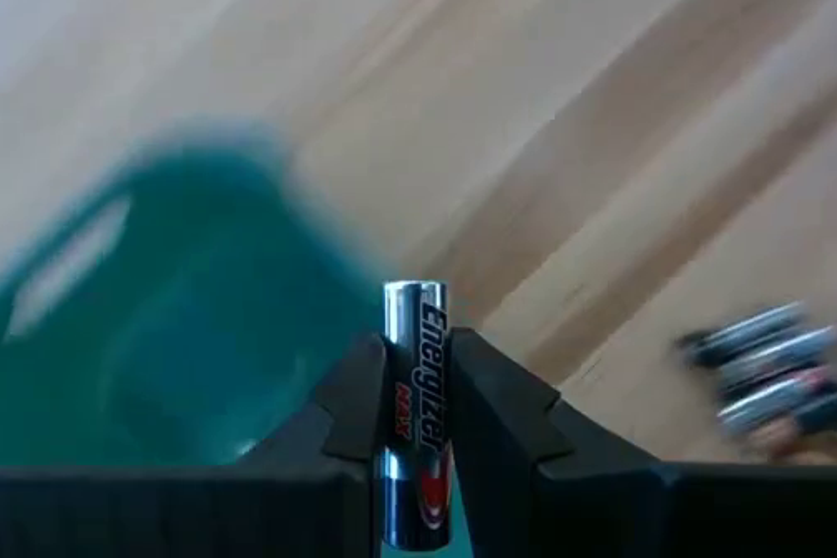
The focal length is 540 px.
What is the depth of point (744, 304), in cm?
23.6
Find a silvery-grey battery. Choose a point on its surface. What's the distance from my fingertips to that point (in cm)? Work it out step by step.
Where the fingertips would meet: at (422, 358), depth ~ 11.0 cm
Silvery-grey battery: at (794, 352), depth ~ 23.6 cm
Forward = object depth - fingertip depth = 23.6 - 11.0 = 12.6 cm
Right of the fingertips ~ 17.7 cm
Down from the fingertips ~ 2.0 cm
Distance = sqrt(forward**2 + right**2 + down**2) = sqrt(12.6**2 + 17.7**2 + 2.0**2) = 21.8 cm
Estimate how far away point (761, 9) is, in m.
0.235
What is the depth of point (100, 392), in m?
0.231
